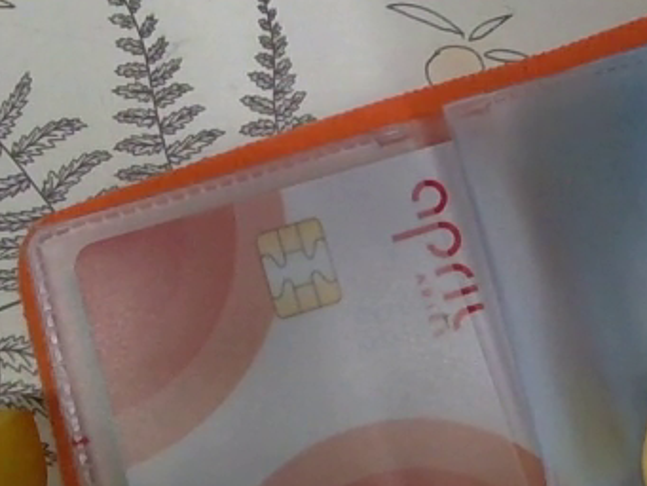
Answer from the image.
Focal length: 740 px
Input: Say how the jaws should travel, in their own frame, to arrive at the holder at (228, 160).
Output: left 0.6 inches, up 1.1 inches, forward 1.0 inches
